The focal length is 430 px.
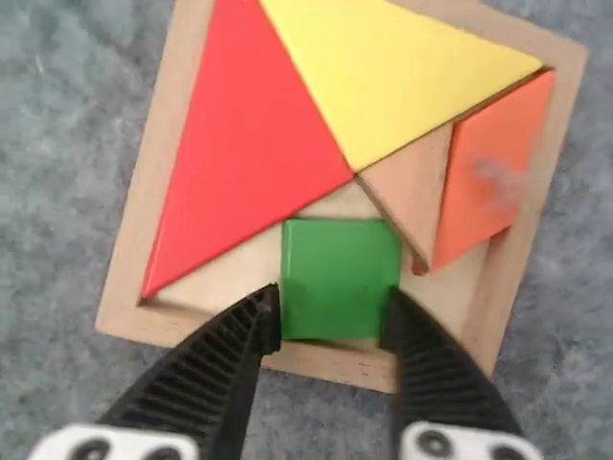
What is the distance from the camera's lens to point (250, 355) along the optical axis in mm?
102

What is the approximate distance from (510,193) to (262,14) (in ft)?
0.299

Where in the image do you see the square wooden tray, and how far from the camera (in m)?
(147, 192), 0.125 m

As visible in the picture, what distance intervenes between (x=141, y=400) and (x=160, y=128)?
0.245 feet

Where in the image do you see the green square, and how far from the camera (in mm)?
[340, 278], 133 mm

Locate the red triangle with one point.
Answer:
(239, 163)

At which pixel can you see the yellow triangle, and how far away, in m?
(393, 68), 0.129 m

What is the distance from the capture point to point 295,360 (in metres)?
0.136

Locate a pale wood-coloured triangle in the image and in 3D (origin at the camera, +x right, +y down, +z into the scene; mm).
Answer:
(407, 197), at (32, -8, 131)

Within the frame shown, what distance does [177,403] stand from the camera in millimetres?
83

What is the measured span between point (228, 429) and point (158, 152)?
78 mm

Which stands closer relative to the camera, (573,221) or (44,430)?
(44,430)

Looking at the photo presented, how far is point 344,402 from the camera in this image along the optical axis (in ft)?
0.472

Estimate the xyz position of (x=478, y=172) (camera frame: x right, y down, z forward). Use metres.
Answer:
(0.053, -0.016, 0.133)

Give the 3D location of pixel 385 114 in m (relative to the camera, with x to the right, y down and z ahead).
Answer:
(0.025, -0.033, 0.130)

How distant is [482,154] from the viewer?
133 mm

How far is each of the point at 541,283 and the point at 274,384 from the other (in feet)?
0.321

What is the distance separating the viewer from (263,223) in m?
0.129

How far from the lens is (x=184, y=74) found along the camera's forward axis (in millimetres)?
124

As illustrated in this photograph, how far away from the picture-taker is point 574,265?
0.502 ft

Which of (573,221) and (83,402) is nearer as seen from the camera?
(83,402)
